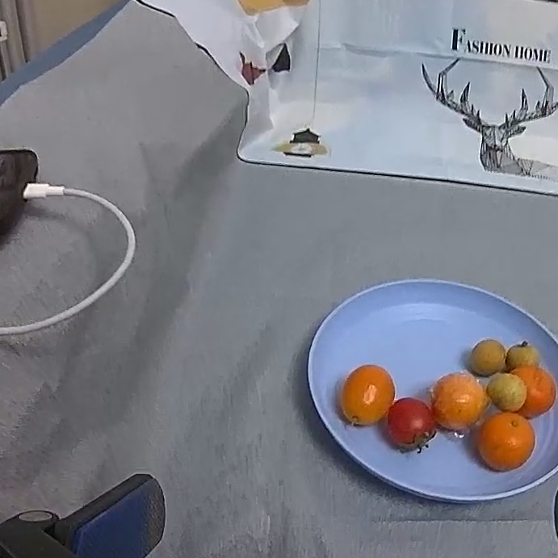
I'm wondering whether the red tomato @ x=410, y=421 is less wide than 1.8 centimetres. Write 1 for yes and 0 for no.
0
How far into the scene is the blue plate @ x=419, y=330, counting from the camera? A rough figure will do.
Approx. 46 centimetres.
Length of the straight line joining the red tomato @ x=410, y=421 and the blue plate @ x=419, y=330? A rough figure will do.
Approx. 10 centimetres.
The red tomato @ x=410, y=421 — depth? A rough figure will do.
Approx. 38 centimetres.
